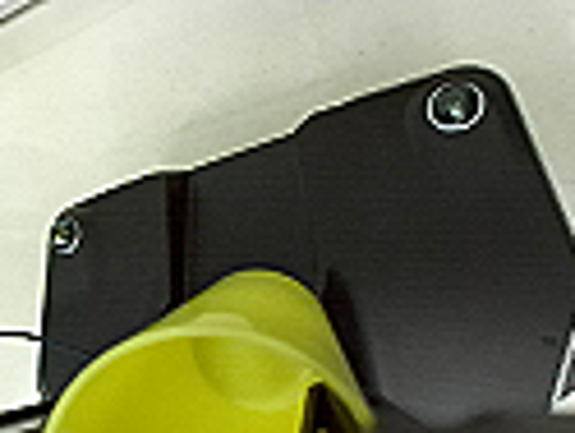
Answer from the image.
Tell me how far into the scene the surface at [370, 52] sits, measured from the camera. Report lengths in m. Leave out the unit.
0.811

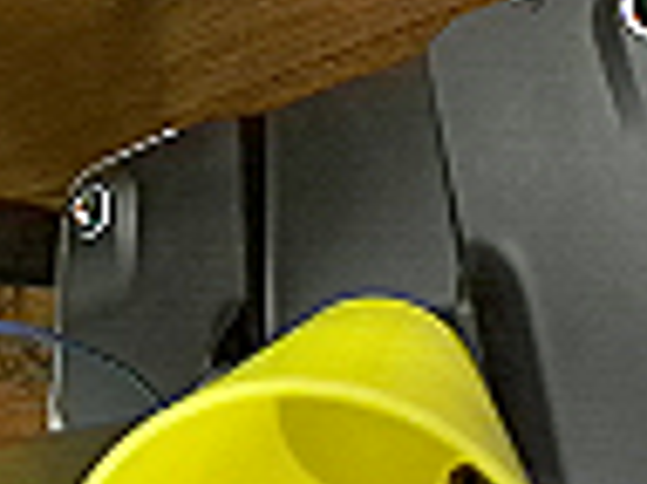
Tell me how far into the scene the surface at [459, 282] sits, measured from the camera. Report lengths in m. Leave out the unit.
0.427

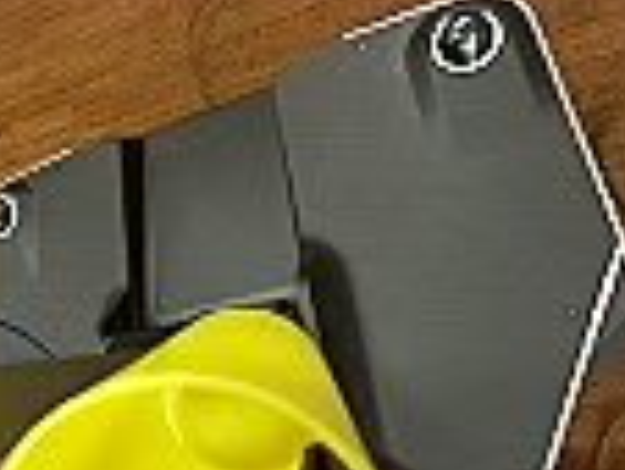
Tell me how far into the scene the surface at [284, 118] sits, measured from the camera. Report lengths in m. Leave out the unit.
0.486

